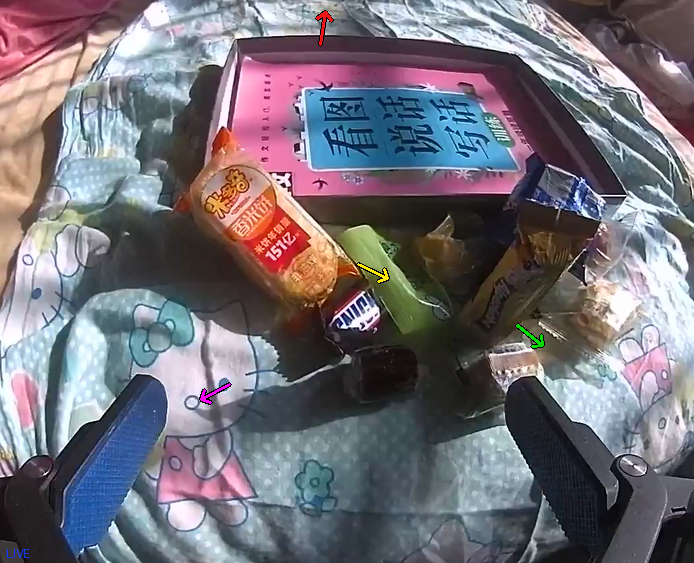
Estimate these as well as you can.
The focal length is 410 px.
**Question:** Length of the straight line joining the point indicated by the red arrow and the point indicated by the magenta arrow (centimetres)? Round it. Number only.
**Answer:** 49

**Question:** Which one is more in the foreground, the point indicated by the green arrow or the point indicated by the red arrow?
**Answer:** point indicated by the green arrow

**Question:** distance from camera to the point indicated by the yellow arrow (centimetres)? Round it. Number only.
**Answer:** 21

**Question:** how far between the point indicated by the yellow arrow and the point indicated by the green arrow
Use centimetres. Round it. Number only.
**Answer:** 11

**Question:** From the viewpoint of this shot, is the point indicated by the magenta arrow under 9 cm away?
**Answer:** no

